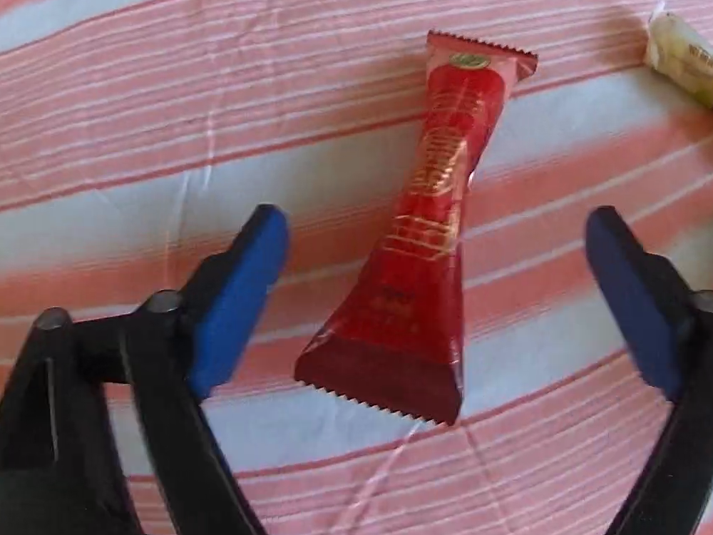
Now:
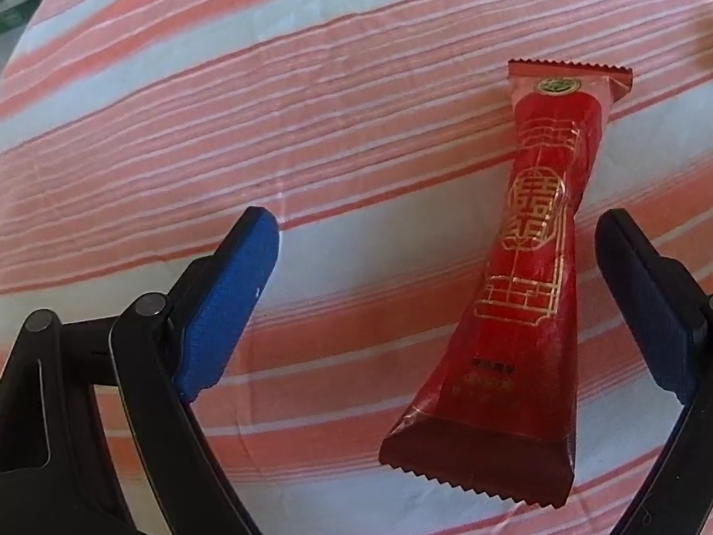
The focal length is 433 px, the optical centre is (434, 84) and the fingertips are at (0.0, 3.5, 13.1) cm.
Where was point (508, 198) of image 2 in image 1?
[417, 151]
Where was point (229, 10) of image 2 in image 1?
out of view
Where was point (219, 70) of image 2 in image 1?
[160, 10]
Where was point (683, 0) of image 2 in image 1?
out of view
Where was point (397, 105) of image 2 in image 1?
[323, 59]
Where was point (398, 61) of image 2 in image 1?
[328, 19]
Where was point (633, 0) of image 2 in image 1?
out of view
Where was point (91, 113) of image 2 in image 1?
[34, 41]
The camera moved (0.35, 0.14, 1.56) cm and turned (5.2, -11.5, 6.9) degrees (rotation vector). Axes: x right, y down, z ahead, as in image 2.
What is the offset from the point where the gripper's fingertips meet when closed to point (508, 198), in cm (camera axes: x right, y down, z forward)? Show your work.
Same point in image 1: (417, 151)
Lens distortion: small
With the camera's turn undone = (417, 151) rotated by (-5.2, 11.5, -6.9) degrees = (516, 190)
Parallax in x = 516 − 508 = 8 px, too small to triangulate
Depth by eye ≈ 9.8 cm
Right of the camera = (x − centre x) × depth / focal length = (508 − 434) × 9.8 / 433 = 1.7 cm
Down from the camera = (y − centre y) × depth / focal length = (198 − 84) × 9.8 / 433 = 2.6 cm
Offset = (right, down, depth) − fingertips = (1.7, 2.6, 9.8) − (0.0, 3.5, 13.1) = (1.7, -0.9, -3.3) cm
If I closed now, would that point be between the fingertips? maybe
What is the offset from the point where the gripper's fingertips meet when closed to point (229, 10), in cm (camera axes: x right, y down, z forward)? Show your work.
Same point in image 1: out of view, so can't triangulate
Depth by eye ≈ 17.4 cm
Right of the camera ≈ -9.0 cm
Down from the camera ≈ -3.2 cm
Offset = (right, down, depth) − fingertips = (-9.0, -3.2, 17.4) − (0.0, 3.5, 13.1) = (-9.0, -6.7, 4.3) cm
If I closed now, would that point be between the fingertips? no
